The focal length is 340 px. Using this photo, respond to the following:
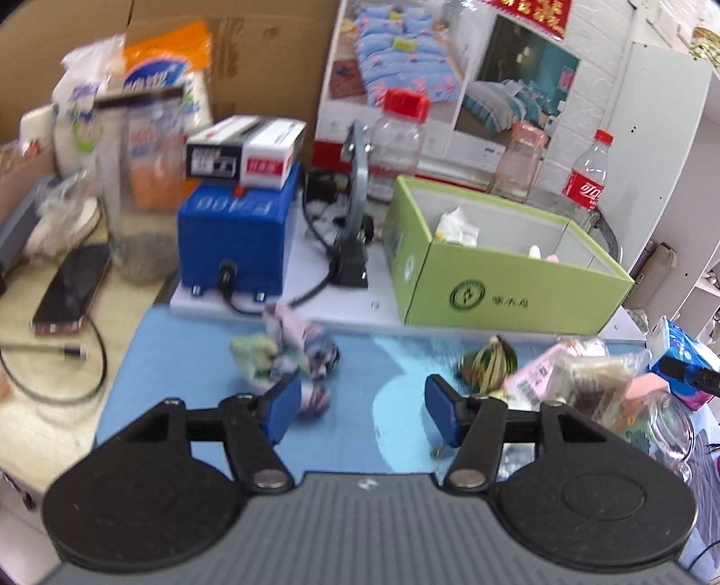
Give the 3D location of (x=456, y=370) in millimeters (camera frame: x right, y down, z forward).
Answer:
(79, 66, 298)

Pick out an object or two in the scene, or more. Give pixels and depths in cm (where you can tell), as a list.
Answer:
- white rolled sock (457,225): 39.1 cm
- green box (509,288): 29.6 cm
- phone (72,293)

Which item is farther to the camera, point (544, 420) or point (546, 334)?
point (546, 334)

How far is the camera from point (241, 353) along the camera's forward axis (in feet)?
0.728

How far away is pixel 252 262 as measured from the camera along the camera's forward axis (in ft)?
0.907

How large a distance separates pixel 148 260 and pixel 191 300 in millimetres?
82

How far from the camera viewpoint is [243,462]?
6.4 cm

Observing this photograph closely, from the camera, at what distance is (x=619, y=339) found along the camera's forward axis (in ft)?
1.246

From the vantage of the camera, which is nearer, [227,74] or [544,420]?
[544,420]

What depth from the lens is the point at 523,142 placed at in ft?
1.272

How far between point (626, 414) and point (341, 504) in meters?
0.264

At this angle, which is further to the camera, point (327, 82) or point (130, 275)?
point (327, 82)

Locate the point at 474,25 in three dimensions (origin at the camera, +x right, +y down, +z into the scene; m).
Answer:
(0.154, -0.406, 0.357)

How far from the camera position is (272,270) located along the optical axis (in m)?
0.285

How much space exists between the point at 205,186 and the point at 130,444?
27.8 cm

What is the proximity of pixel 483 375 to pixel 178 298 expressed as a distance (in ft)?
0.907

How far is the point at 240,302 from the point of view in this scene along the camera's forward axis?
287 millimetres

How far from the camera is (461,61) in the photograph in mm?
396
